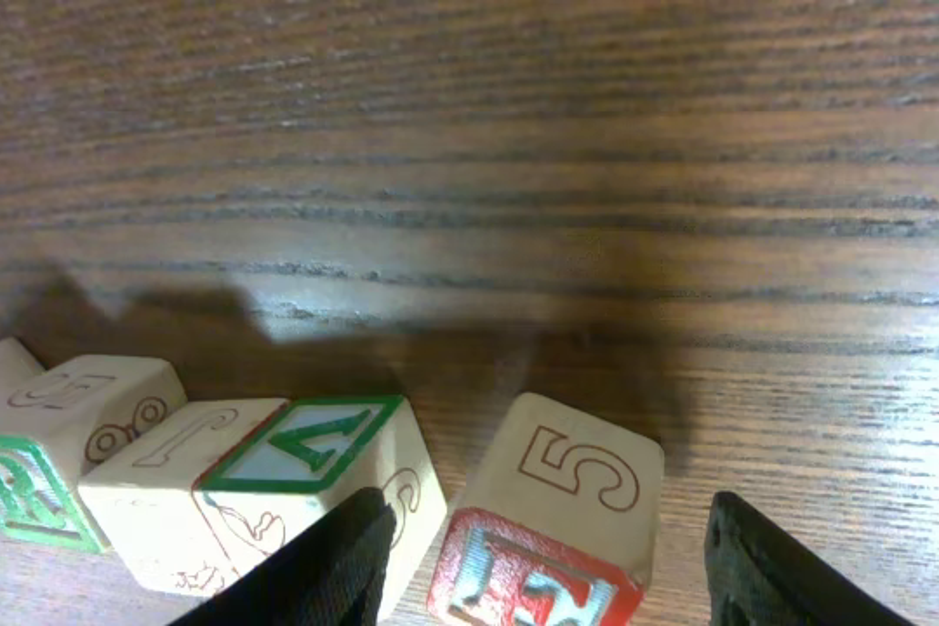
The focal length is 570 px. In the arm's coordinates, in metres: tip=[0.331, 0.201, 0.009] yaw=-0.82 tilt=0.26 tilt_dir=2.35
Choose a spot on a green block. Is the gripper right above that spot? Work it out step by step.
Green block: at (37, 510)
Spot straight below the gripper: (543, 518)
Offset right in the image: about -0.108 m
Offset up in the image: about -0.017 m
Image right, in the arm's axes = (cos(yaw), sin(yaw)) = (cos(-0.82), sin(-0.82)) = (0.682, -0.731)
Image up, in the arm's axes = (-sin(yaw), cos(yaw)) = (0.731, 0.682)
Move = offset right * image right + offset up * image up = -0.108 * (0.682, -0.731) + (-0.017) * (0.731, 0.682) = (-0.086, 0.067) m
Goal = tip + move = (0.331, 0.201) + (-0.086, 0.067) = (0.245, 0.268) m
Distance to move = sqrt((-0.086)^2 + 0.067^2) = 0.109 m
Lined up (within 0.02 m)? 0.109 >= 0.02, so no
